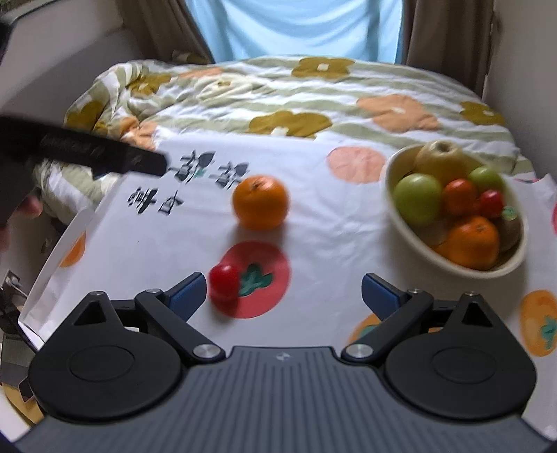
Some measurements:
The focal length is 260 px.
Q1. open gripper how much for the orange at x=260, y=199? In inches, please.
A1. Around 2.3 inches.

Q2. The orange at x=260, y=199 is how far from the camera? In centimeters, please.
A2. Around 25.1 centimeters.

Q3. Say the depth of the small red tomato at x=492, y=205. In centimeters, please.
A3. Around 20.6 centimeters.

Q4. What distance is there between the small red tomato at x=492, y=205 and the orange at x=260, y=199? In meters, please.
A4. Around 0.246 meters.

